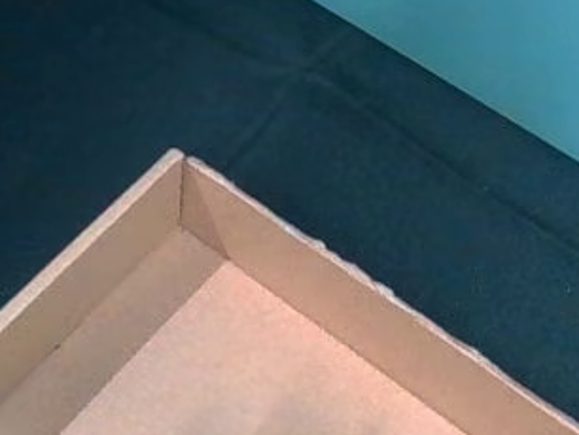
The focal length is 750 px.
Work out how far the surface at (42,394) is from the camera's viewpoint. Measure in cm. The surface at (42,394) sits about 23.1 centimeters away.
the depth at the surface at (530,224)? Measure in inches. 12.0 inches, roughly.
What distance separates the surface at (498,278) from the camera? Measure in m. Maybe 0.290 meters.
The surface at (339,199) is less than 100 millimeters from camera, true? no
